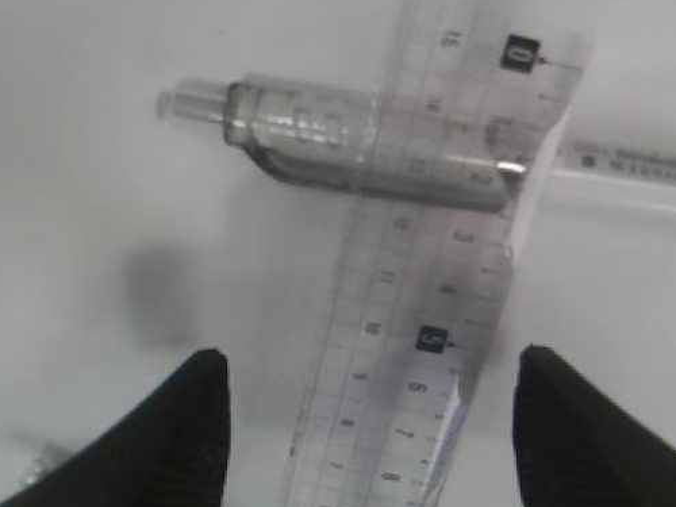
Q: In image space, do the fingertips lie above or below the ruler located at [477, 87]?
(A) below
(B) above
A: A
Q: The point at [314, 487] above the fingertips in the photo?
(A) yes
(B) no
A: B
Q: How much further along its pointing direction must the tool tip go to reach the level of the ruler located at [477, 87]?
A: 6 mm
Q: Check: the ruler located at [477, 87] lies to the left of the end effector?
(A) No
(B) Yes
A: A
